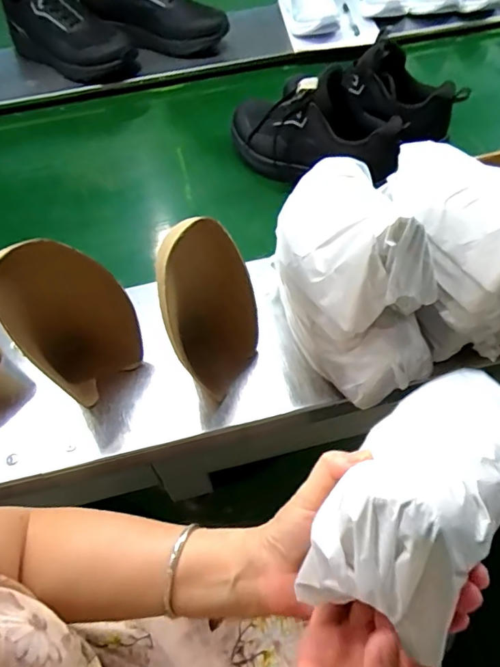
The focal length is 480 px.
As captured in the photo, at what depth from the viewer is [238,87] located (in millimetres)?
1007

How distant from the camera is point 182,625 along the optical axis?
20.64 inches

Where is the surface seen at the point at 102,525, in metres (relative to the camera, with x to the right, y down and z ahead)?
(-0.114, 0.148, 0.372)

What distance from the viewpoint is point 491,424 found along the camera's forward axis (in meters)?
0.33

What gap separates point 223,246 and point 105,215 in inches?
14.85

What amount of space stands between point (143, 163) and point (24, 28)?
427mm

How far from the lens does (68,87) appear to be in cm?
92.7

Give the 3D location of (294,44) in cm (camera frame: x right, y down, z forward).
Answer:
(9.2, -59.4, 99.3)

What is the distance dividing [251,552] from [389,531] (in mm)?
132

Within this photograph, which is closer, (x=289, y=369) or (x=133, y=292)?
(x=289, y=369)

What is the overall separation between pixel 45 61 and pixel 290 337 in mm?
809

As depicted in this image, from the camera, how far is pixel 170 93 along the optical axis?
97.8 cm

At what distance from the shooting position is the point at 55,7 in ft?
2.97

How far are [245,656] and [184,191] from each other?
644 mm

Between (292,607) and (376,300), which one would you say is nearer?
(292,607)

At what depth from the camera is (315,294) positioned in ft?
1.42

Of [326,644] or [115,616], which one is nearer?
[326,644]

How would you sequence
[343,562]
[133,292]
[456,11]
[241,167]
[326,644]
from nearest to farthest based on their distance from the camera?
[343,562], [326,644], [133,292], [241,167], [456,11]

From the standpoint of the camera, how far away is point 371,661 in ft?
0.76

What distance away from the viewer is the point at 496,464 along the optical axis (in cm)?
29.7

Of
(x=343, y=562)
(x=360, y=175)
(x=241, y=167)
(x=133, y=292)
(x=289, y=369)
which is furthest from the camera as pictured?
(x=241, y=167)

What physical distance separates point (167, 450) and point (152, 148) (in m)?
0.57

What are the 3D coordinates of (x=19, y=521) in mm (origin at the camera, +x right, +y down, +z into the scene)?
(-176, 143, 368)
